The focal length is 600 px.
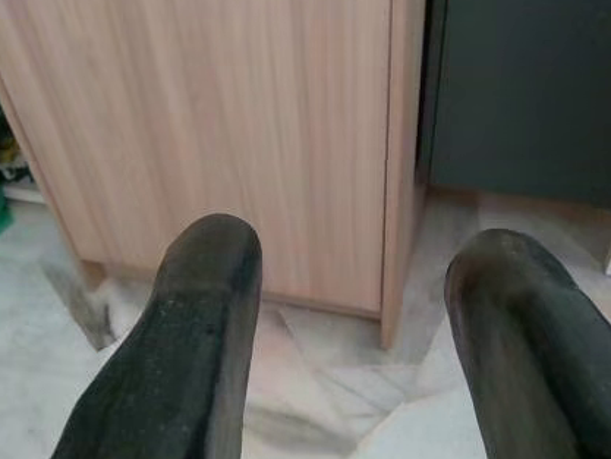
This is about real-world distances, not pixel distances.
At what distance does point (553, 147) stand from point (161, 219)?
0.606 meters

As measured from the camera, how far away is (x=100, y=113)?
2.730 feet

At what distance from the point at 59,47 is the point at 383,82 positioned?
0.428 meters

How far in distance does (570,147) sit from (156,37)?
59.4 cm

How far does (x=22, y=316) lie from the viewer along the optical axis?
3.642 ft

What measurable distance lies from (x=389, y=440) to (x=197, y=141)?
0.518 m

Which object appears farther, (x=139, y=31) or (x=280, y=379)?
(x=280, y=379)

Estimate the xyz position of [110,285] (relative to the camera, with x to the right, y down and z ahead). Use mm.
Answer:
(-379, 108, 1152)

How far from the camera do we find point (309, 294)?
96.3 centimetres

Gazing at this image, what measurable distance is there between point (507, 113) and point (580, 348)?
0.838m

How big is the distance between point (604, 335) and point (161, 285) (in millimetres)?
56

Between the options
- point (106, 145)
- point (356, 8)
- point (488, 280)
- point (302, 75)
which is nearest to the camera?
point (488, 280)

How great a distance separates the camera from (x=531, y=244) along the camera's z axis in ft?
0.299

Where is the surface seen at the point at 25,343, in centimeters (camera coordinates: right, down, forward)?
(-49.9, 20.4, 105.6)

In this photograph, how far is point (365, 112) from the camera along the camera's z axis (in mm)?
705

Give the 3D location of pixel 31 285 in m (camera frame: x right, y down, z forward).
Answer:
(-0.542, 0.110, 1.171)

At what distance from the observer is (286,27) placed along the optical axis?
0.661m

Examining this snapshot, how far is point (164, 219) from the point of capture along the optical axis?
37.10 inches

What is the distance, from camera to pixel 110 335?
1057mm

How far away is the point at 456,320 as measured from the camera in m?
0.104

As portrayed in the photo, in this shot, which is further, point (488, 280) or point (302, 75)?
point (302, 75)

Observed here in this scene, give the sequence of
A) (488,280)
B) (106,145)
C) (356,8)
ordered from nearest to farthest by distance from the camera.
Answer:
(488,280), (356,8), (106,145)

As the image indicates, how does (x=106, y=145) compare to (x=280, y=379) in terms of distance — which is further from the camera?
(x=280, y=379)
